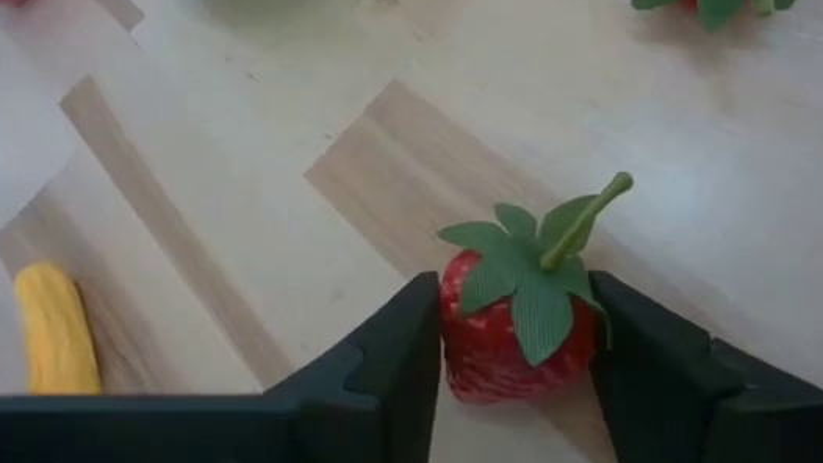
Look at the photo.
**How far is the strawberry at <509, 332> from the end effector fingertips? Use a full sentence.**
The distance separating the strawberry at <509, 332> from the fingertips is 19 millimetres.

